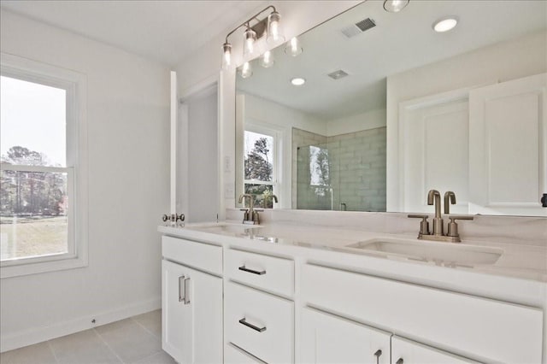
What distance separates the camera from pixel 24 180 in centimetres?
225

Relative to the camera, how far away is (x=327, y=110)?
176cm

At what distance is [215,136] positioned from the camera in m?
2.62

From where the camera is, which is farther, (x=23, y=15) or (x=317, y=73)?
(x=23, y=15)

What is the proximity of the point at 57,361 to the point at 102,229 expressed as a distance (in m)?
1.01

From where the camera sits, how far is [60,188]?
2408 millimetres

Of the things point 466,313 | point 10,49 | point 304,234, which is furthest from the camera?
point 10,49

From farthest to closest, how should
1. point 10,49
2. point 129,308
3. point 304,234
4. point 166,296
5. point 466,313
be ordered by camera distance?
point 129,308 > point 10,49 > point 166,296 > point 304,234 > point 466,313

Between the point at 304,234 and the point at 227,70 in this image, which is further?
the point at 227,70

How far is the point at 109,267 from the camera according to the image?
2.59m

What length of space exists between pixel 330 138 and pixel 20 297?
8.24 ft

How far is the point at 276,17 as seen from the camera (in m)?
1.91

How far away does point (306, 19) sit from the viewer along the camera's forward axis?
1.83 meters

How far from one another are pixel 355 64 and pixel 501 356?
4.76 feet

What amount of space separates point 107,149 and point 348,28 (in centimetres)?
223

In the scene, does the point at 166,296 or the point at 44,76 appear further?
the point at 44,76

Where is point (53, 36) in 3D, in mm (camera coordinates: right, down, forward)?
(-1785, -1182, 2352)

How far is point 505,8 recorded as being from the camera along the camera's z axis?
3.85 ft

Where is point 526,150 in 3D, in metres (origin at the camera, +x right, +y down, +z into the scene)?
(0.96, -0.12, 1.10)

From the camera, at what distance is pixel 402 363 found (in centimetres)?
80

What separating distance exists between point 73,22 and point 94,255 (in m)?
1.91

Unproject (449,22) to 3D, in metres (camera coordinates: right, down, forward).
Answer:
(0.80, -0.72, 1.31)

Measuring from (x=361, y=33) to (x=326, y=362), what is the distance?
1582 millimetres
